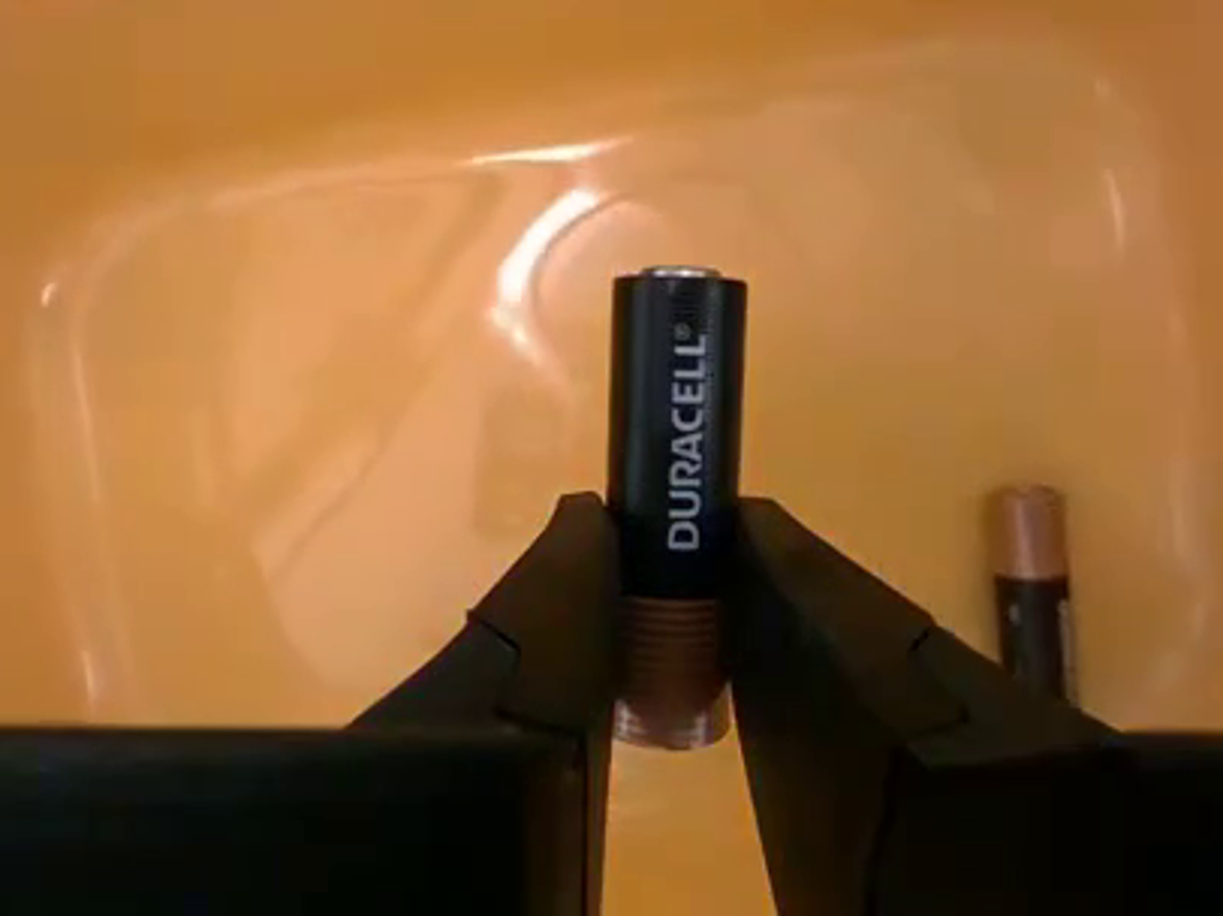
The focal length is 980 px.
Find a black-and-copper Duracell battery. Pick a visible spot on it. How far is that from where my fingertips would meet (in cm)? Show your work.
Where the fingertips would meet: pixel (668, 555), depth ~ 11.0 cm
Black-and-copper Duracell battery: pixel (679, 302), depth ~ 10.1 cm
Ahead = object depth - fingertip depth = 10.1 - 11.0 = -0.9 cm
Right of the fingertips ~ 0.0 cm
Down from the fingertips ~ -2.8 cm
Total distance = sqrt(ahead**2 + right**2 + down**2) = sqrt((-0.9)**2 + 0.0**2 + (-2.8)**2) = 2.9 cm
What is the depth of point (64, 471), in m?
0.227
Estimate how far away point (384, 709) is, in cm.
6.3
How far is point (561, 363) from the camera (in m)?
0.219
